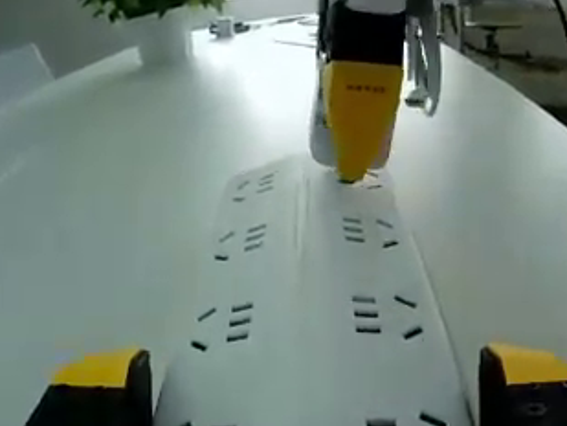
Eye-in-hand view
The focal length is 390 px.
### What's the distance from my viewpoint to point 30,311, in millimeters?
178 millimeters

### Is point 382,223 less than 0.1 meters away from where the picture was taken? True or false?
false

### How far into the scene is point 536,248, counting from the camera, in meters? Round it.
0.17 meters

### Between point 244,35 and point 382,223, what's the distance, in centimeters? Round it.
109 centimeters

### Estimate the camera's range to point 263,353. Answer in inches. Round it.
4 inches

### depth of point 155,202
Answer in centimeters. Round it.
26 centimeters

